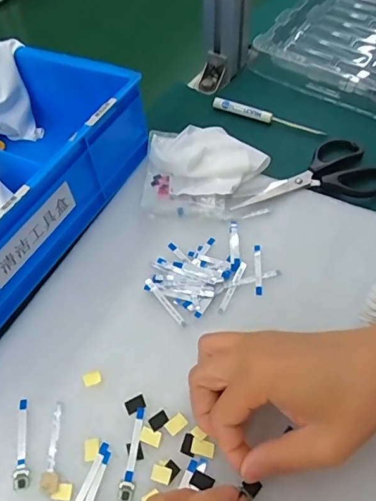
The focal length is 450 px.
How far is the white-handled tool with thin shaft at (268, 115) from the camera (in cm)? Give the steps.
Edges: (213, 101), (326, 135)
Actual size ≈ 13.3 cm
Size in the image = √((326 - 213)² + (135 - 101)²) = 118 px
Depth = focal length × actual size / size in the image = 450 × 13.3 / 118 = 50.7 cm
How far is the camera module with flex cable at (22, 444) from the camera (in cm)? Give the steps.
Edges: (21, 399), (20, 489)
Actual size ≈ 6.2 cm
Size in the image = √((21 - 20)² + (489 - 399)²) = 90 px
Depth = focal length × actual size / size in the image = 450 × 6.2 / 90 = 31.0 cm
